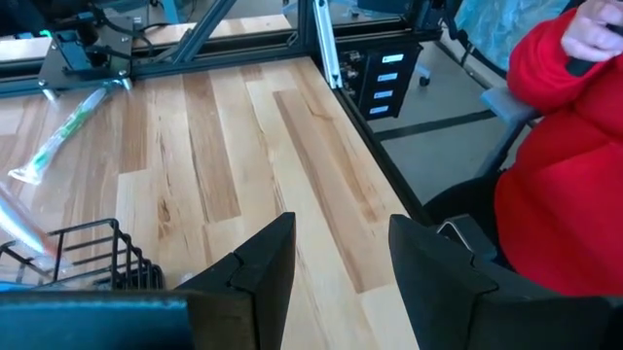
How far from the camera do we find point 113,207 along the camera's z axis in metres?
0.360

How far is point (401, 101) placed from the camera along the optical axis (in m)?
0.660

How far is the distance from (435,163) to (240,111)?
118.0cm

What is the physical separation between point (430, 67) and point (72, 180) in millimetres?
2103

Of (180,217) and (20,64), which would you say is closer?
(180,217)

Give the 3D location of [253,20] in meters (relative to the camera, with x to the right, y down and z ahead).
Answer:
(-0.114, -0.297, 0.593)

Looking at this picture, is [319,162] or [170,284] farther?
[319,162]

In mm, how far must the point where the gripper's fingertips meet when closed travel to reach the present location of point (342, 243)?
240

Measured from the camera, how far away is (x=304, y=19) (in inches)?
20.03

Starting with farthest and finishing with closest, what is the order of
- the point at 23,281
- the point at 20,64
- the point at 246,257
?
the point at 20,64
the point at 23,281
the point at 246,257

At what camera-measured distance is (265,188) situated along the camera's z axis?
1.260 ft

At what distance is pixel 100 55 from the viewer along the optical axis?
464mm

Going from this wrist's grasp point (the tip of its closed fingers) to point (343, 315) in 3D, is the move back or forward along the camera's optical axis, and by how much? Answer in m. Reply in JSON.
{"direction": "forward", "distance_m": 0.183}

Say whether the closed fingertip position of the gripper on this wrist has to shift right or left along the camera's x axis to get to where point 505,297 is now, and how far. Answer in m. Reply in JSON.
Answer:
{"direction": "right", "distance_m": 0.024}

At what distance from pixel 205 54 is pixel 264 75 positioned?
102mm

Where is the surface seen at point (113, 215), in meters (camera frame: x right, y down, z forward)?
(-0.227, 0.042, 0.353)

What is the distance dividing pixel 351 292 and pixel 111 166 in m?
0.331

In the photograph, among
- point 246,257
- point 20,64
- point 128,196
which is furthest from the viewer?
point 20,64

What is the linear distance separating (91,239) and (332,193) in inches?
10.67

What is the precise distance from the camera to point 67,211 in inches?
13.84

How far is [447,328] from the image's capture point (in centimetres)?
6.9

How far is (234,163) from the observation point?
40.4 cm

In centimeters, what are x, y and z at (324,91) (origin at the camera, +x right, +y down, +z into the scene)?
(1.7, -13.9, 51.0)

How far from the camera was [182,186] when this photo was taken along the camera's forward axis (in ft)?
1.236

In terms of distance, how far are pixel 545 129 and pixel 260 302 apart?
1.848ft

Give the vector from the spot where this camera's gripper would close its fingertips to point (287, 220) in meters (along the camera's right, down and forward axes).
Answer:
(-0.018, -0.006, -0.011)
